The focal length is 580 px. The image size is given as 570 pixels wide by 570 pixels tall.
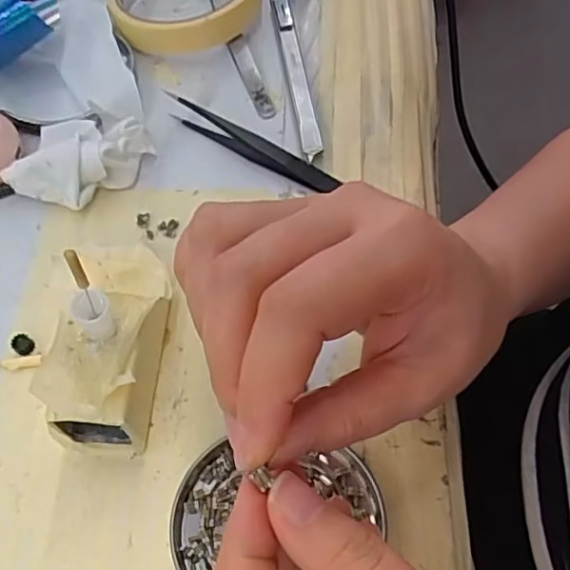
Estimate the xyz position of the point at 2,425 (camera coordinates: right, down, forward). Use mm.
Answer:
(-120, 61, 239)

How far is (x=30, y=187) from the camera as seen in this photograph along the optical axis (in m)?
0.30

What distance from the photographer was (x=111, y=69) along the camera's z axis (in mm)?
349

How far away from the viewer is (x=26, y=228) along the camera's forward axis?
300 mm

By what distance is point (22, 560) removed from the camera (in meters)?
0.21

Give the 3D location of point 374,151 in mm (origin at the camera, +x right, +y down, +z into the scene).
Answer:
(46, -64, 319)

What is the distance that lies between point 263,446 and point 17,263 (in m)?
0.20

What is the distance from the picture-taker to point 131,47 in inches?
14.46

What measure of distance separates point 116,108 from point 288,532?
0.866 feet

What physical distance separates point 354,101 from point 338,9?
70 mm

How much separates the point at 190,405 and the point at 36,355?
7.4cm

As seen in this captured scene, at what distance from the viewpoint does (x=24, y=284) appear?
0.28 m

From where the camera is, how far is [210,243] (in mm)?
163

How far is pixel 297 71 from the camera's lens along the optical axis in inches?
13.75

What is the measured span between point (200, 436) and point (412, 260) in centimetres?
12.8

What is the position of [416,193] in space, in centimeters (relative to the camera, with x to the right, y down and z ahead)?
(6.6, -4.2, 30.4)

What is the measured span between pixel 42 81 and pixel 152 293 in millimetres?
182

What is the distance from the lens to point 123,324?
22.9 cm
